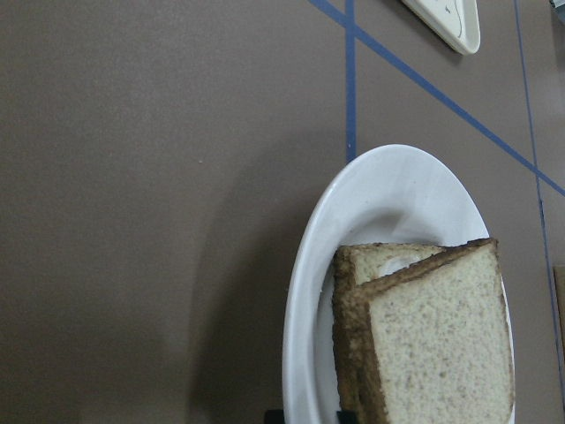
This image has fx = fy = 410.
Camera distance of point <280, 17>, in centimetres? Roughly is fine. Roughly 23 cm
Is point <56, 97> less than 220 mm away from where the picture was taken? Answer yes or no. Yes
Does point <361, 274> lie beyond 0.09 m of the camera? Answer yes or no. Yes
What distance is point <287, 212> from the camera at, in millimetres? Roughly 207 mm
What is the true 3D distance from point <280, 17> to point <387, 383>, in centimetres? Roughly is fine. Roughly 19 cm
